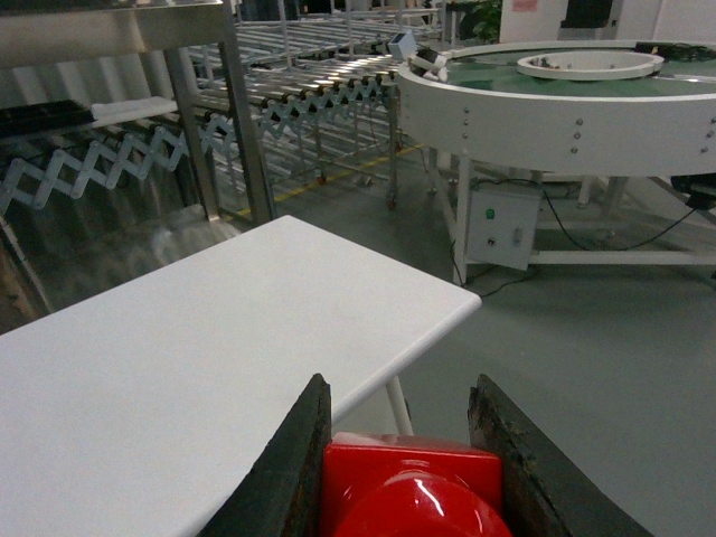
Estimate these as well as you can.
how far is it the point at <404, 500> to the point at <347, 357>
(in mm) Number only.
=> 516
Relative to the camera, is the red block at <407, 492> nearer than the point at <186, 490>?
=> Yes
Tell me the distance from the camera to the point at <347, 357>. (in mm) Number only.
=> 578
